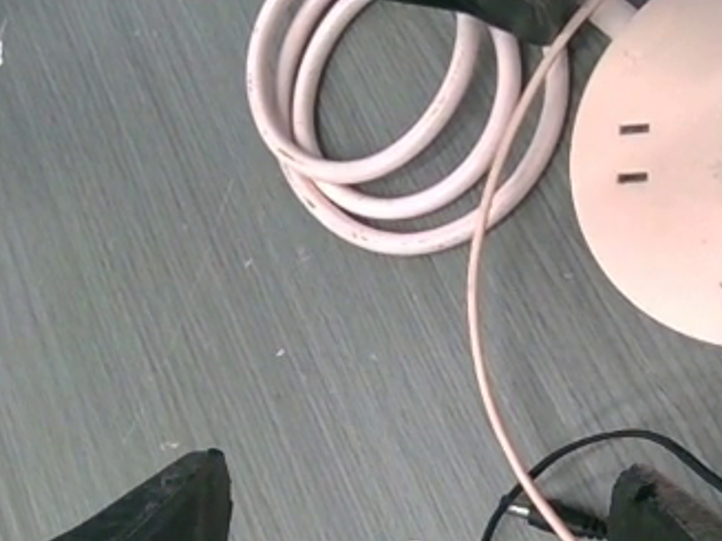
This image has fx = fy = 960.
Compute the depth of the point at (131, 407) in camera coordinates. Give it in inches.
14.1 in
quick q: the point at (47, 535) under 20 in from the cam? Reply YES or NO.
YES
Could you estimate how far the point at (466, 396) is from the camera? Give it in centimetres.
28.9 cm
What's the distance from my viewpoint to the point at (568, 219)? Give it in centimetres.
28.0 cm
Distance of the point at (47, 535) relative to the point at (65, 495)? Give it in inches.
0.7 in
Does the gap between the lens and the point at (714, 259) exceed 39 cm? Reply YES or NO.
NO
